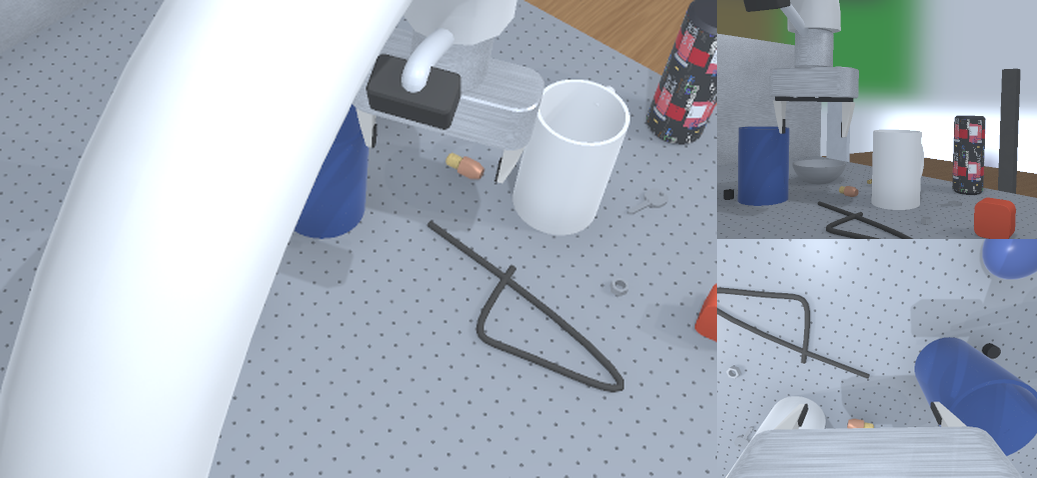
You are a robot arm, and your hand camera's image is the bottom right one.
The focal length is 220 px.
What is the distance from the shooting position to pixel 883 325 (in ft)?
0.840

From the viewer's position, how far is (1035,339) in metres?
0.272

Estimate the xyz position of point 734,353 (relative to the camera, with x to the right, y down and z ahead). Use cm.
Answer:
(-17.0, -0.6, 25.8)

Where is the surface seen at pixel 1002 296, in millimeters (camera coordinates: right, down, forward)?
(135, -67, 252)

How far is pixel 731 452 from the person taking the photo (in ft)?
1.019

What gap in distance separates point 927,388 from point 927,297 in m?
0.099

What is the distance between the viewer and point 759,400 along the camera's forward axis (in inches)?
11.12

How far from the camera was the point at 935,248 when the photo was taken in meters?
0.231

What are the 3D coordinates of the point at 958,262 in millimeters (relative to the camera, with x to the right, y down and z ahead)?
(84, -98, 237)

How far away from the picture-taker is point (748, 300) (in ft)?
0.781

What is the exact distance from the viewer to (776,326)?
250 millimetres

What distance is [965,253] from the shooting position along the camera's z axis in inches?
9.22

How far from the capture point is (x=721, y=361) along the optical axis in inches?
10.28
